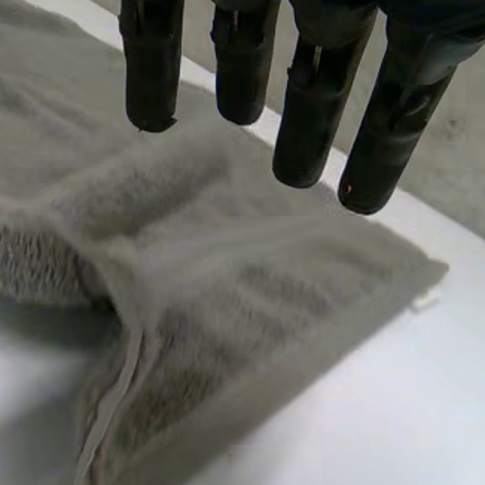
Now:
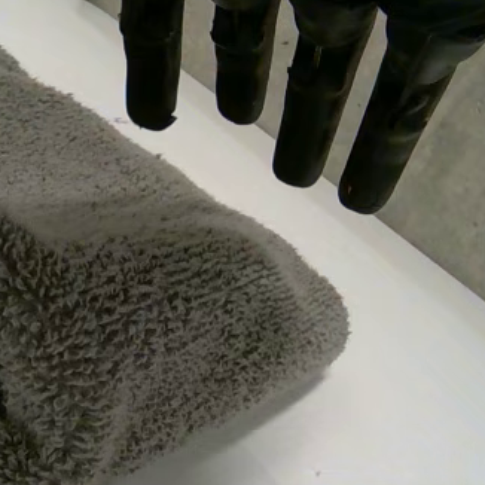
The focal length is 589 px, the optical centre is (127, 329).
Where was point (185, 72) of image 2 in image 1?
hidden
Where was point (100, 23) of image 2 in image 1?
out of view
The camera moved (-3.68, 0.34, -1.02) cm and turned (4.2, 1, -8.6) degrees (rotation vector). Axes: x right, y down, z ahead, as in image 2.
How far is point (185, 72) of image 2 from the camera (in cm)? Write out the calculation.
In image 1: hidden, so can't triangulate
Depth by eye ~ 77.2 cm
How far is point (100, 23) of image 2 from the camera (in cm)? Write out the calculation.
In image 1: out of view, so can't triangulate
Depth by eye ~ 74.5 cm
